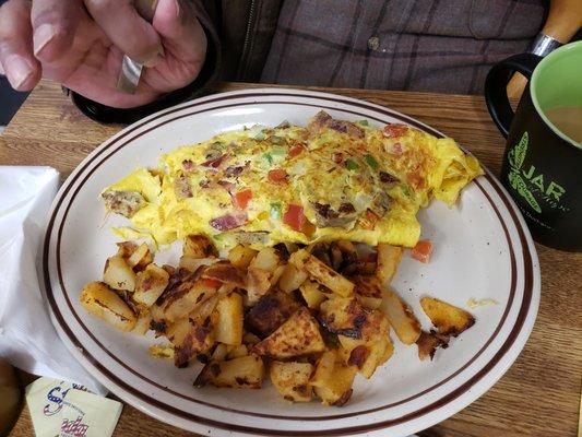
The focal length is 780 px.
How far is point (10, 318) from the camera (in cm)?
39.1
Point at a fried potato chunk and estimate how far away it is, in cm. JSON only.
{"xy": [293, 338], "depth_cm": 38.9}
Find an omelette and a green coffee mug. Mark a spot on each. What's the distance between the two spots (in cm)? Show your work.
Omelette: at (295, 184), depth ≈ 45.1 cm
Green coffee mug: at (542, 142), depth ≈ 40.1 cm
Gap across the image ≈ 12.7 cm
Depth gap = 45.1 - 40.1 = 5.0 cm
Total distance = sqrt(gap across the image^2 + depth gap^2) = sqrt(12.7^2 + 5.0^2) = 13.6 cm
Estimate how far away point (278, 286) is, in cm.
41.3
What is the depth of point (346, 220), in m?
0.438
